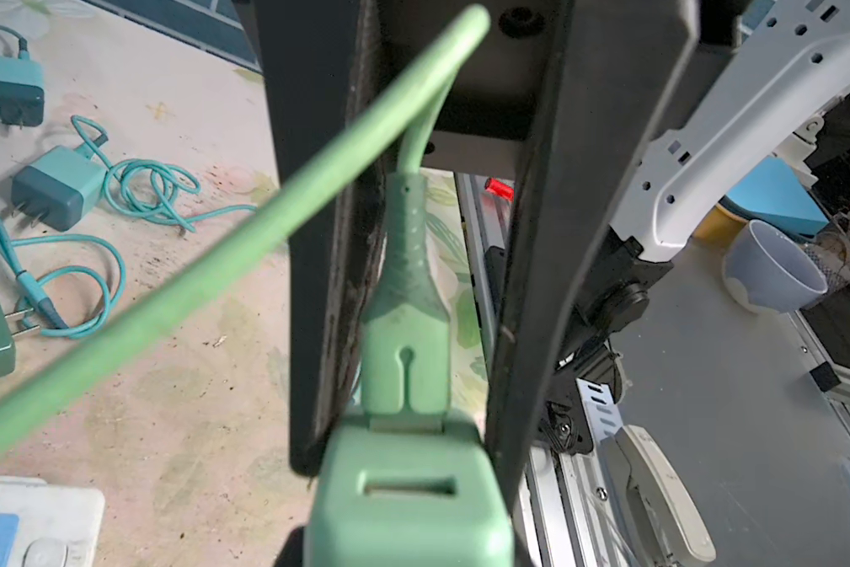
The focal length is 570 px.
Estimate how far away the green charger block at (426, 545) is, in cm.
6.9
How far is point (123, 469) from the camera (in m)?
0.309
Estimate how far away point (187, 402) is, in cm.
34.9
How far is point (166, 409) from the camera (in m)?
0.340
